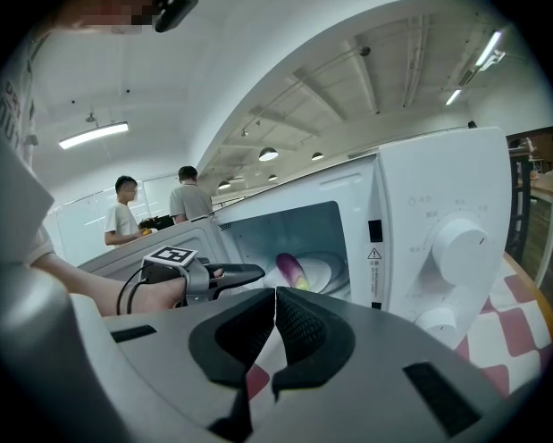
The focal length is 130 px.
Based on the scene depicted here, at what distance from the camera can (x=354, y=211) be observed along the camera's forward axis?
0.115 meters

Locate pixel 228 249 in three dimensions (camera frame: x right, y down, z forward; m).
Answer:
(-0.121, 0.071, 0.326)

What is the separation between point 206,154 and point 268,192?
2.567m

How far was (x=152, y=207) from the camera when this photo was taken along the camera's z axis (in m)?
2.392

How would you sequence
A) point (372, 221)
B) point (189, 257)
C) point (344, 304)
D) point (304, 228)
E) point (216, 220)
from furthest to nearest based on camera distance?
point (304, 228)
point (216, 220)
point (189, 257)
point (372, 221)
point (344, 304)

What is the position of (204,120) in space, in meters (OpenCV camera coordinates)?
(-1.193, -1.668, 1.760)

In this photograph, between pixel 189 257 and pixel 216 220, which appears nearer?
pixel 189 257

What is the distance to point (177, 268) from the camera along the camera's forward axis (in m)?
0.149

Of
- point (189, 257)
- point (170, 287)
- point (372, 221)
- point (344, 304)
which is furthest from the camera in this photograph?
point (189, 257)

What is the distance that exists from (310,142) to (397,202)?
19.479 feet

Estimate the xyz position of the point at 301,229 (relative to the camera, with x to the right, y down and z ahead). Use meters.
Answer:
(0.085, 0.026, 0.454)

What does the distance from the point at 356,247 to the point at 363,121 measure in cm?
568.0

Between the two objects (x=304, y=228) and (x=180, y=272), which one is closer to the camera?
(x=180, y=272)

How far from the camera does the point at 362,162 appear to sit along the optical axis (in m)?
0.098

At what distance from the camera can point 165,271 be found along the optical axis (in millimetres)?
147

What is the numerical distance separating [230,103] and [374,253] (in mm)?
1944

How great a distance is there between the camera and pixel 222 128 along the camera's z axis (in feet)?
5.037

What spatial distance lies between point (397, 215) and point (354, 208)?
4.3 centimetres

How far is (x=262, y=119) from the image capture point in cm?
315.4

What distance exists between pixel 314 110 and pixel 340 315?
5.028 meters

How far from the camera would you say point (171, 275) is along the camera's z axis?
0.479 ft

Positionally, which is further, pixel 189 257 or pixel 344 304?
pixel 189 257

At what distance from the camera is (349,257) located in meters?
0.130
